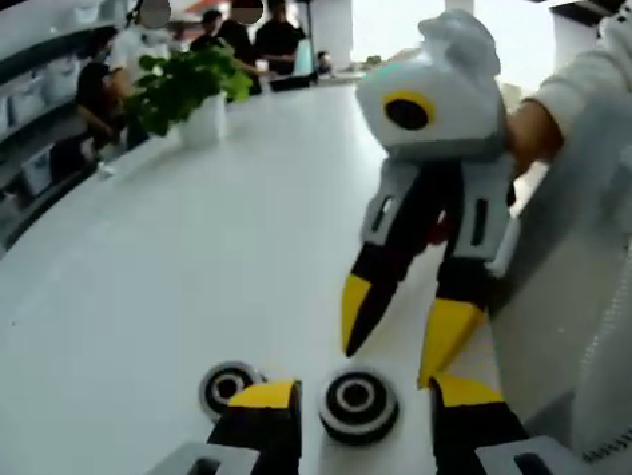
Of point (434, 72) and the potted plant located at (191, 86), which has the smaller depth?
point (434, 72)
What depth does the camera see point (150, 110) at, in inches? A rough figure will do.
24
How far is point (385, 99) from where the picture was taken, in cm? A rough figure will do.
12
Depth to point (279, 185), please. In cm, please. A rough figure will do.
40
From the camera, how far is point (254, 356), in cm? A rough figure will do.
18
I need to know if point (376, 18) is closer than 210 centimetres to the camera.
no
